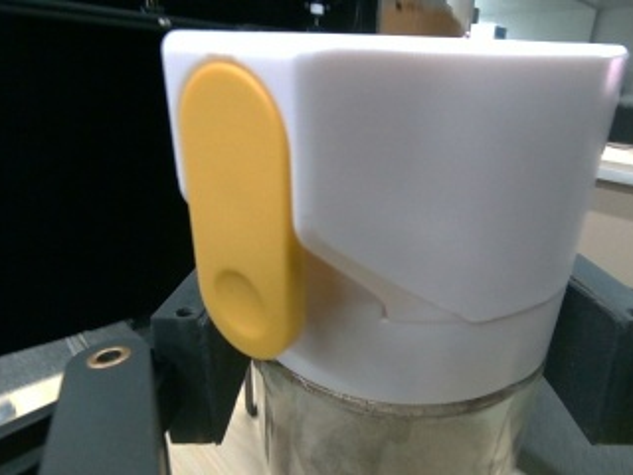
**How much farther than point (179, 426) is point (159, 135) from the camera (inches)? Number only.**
46.6

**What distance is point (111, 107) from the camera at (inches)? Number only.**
45.9

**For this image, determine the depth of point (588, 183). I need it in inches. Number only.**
2.3

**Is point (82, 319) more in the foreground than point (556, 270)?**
No.

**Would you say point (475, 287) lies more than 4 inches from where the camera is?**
No.

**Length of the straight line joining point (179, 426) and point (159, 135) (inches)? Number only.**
51.0

